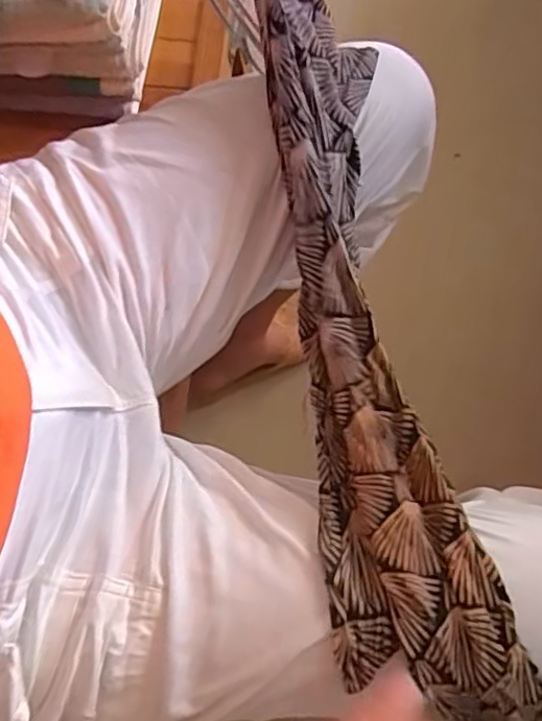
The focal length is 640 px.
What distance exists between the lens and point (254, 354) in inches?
28.41

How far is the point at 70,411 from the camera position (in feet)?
1.267

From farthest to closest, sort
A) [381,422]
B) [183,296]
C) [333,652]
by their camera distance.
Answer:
[183,296], [381,422], [333,652]

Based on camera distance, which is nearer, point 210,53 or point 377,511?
point 377,511

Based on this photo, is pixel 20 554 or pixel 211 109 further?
pixel 211 109

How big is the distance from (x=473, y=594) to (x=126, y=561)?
0.654 ft

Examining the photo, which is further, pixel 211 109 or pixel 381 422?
pixel 211 109

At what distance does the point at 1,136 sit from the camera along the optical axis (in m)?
0.596

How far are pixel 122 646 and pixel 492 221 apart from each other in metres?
1.028

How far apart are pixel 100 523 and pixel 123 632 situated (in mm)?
65

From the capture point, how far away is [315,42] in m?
0.425

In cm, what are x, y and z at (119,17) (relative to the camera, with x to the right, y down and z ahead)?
(-11.2, -26.3, 48.2)

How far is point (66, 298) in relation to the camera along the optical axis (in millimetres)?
437

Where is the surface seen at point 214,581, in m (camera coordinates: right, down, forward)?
(-0.029, 0.124, 0.385)

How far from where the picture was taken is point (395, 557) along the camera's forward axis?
364 mm

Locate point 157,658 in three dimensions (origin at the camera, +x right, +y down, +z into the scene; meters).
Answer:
(-0.058, 0.161, 0.377)

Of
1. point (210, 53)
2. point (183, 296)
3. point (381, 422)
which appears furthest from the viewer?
point (210, 53)

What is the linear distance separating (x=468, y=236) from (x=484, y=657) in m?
0.976

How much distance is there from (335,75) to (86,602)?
1.239 ft

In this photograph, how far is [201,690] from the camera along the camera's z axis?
0.373 m

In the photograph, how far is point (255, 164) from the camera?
1.442 ft

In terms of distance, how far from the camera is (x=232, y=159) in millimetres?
440

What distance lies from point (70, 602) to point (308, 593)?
13.4cm
